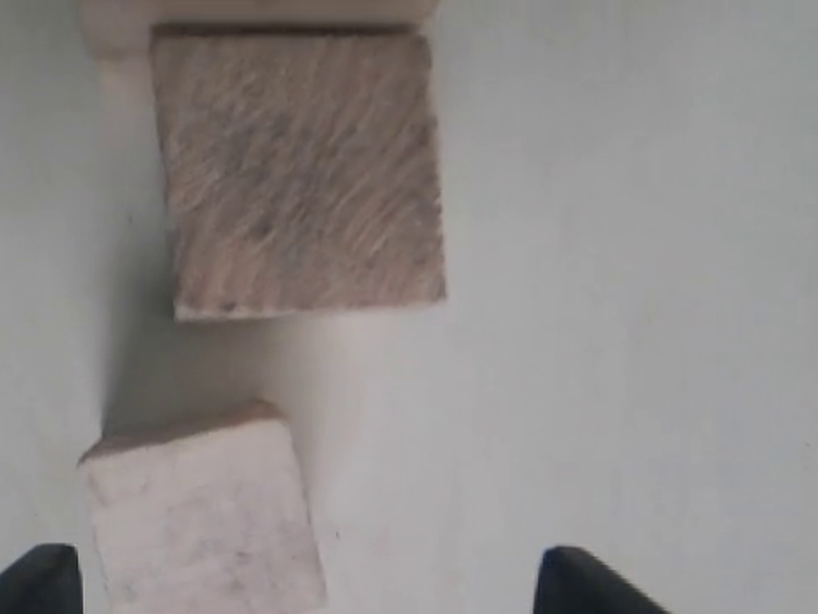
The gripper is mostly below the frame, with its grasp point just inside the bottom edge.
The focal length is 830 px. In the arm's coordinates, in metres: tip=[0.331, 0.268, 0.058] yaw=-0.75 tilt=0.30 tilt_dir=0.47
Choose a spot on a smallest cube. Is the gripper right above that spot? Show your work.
Smallest cube: at (206, 526)
Where the gripper would land: (285, 551)
Gap right in the picture ≈ -0.013 m
Gap up in the picture ≈ 0.004 m
Picture right, in the arm's axes = (cos(yaw), sin(yaw)) = (cos(-0.75), sin(-0.75)) = (0.732, -0.682)
Picture up, in the arm's axes = (-sin(yaw), cos(yaw)) = (0.682, 0.732)
Move = gap right * picture right + gap up * picture up = -0.013 * (0.732, -0.682) + 0.004 * (0.682, 0.732) = (-0.007, 0.012) m
New position = tip + move = (0.331, 0.268) + (-0.007, 0.012) = (0.324, 0.280) m
Length of the move = sqrt((-0.007)^2 + 0.012^2) = 0.014 m
Lined up (within 0.02 m)? 0.014 < 0.02, so yes
